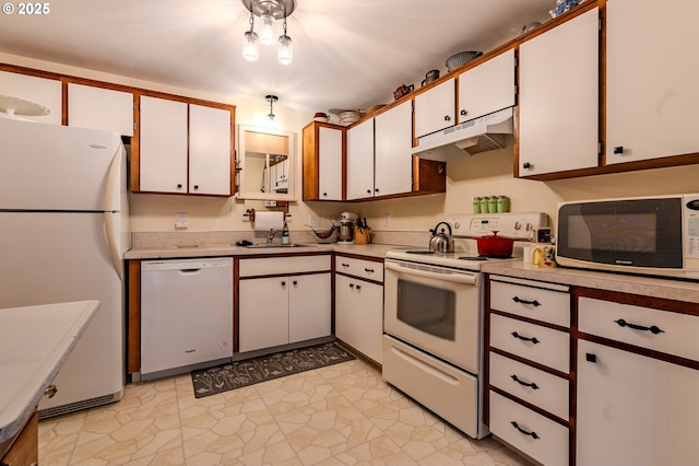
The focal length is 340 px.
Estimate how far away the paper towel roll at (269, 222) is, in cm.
324.0
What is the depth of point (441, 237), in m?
2.303
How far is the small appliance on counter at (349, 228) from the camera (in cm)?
350.4
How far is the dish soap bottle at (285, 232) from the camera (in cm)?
334.6
